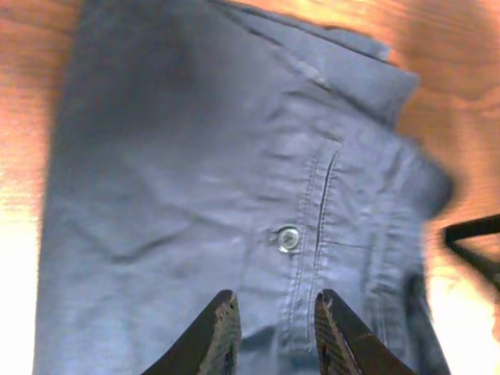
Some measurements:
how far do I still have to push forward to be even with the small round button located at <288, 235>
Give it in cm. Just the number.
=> 14.2
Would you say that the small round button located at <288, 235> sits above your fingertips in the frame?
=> yes
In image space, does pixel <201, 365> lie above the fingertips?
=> no
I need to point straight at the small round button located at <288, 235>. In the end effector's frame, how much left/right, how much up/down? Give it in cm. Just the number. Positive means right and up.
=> [0.8, -7.2]
